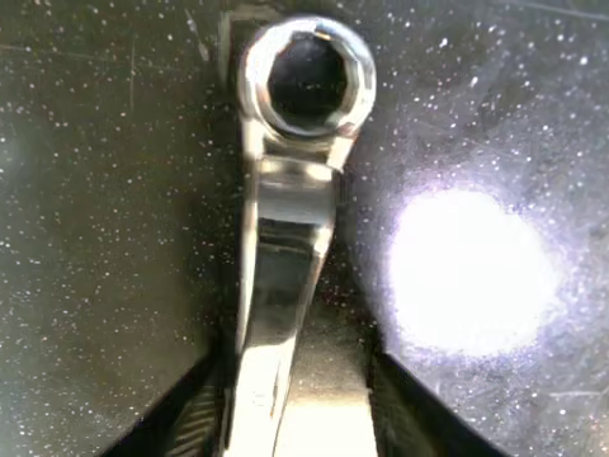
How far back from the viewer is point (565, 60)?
0.08 meters

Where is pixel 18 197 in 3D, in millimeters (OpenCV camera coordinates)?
(-61, -7, 84)

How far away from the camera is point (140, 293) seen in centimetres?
9.1

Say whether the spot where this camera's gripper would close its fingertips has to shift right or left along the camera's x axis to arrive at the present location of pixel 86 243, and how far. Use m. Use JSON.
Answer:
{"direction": "left", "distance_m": 0.044}

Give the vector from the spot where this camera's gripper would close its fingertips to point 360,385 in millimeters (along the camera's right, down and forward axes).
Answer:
(18, 2, 4)

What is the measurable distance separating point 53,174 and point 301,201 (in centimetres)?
5.3

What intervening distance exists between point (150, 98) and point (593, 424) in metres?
0.13

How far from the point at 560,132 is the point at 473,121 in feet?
0.06

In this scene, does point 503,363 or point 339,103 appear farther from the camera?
point 503,363

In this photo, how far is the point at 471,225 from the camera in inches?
3.50

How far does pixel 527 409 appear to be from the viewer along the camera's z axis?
0.339 ft

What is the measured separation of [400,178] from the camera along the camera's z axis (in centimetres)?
8.6

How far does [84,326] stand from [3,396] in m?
0.03

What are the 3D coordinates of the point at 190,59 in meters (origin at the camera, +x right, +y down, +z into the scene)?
(-0.022, -0.032, 0.077)

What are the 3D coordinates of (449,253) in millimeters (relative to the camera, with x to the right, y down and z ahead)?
(31, 5, 91)

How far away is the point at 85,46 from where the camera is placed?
76 millimetres

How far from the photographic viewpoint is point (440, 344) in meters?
0.10

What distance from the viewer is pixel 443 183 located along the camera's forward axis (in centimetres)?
8.6

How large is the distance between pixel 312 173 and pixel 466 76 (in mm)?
35

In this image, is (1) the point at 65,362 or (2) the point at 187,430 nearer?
(2) the point at 187,430

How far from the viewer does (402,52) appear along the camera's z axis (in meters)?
0.08

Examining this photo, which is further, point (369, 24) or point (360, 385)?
point (360, 385)

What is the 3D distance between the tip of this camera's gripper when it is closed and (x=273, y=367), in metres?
0.009
